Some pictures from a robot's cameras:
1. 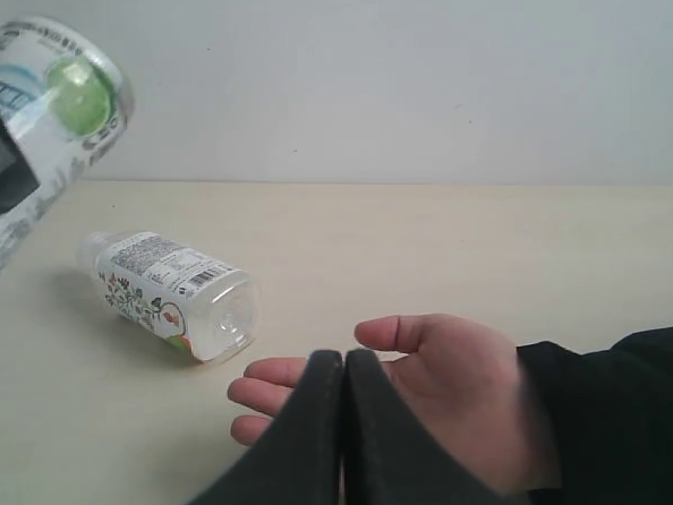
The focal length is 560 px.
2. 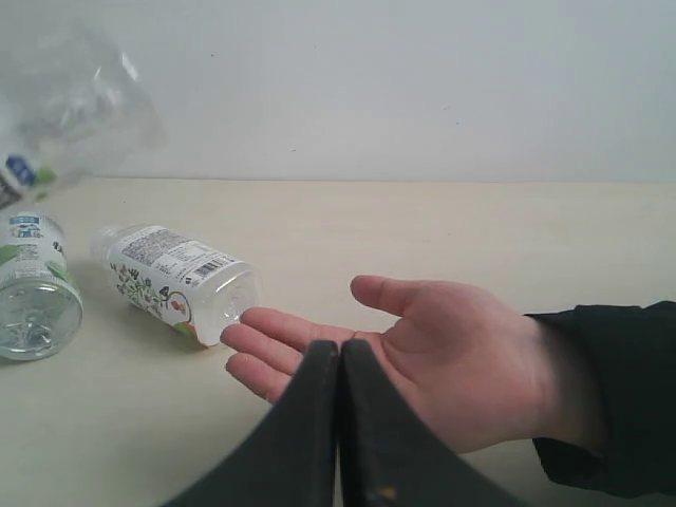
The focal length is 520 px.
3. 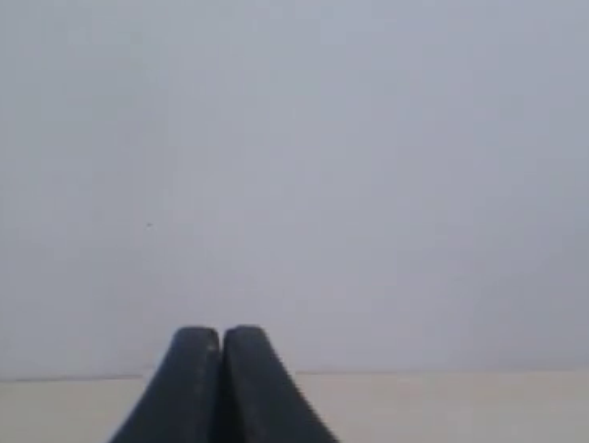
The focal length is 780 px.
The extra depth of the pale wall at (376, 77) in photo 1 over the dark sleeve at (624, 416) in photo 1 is fifteen inches.
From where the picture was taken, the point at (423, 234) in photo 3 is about twenty-seven inches away.
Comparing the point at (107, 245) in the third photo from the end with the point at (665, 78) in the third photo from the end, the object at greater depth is the point at (665, 78) in the third photo from the end.
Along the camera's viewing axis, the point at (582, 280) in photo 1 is twenty inches out.
